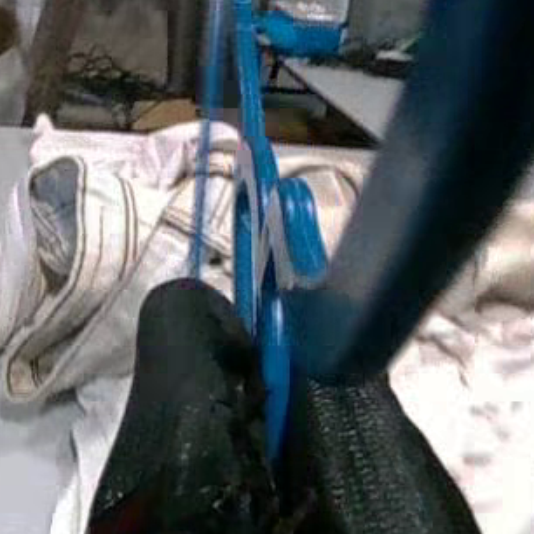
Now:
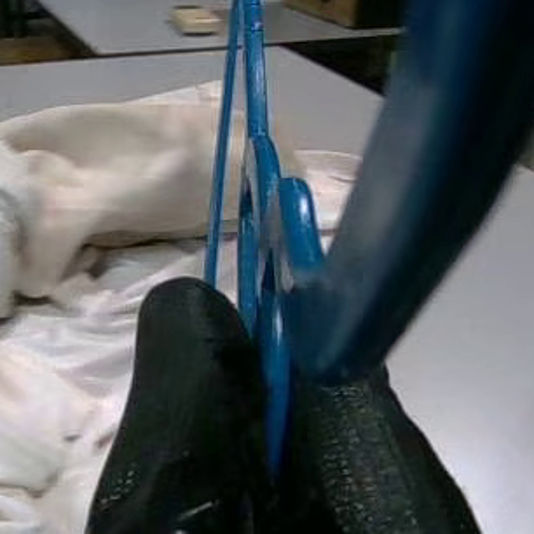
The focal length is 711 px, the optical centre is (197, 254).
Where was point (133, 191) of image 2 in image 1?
out of view
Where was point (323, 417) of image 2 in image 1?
on the gripper
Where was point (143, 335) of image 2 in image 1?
on the gripper
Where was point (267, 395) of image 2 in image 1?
on the gripper
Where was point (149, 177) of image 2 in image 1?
out of view
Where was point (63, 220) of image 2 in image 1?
[502, 278]
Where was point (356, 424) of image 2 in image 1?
on the gripper
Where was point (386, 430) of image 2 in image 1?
on the gripper
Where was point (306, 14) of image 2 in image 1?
out of view
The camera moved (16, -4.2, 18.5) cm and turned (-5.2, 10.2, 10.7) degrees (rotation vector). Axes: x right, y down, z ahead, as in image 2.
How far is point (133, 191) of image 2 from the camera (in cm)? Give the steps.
Match in image 1: out of view, so can't triangulate
Depth ≈ 30.9 cm
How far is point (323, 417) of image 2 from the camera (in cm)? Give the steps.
Match in image 1: it moves with the camera, so can't triangulate
Depth ≈ 6.5 cm
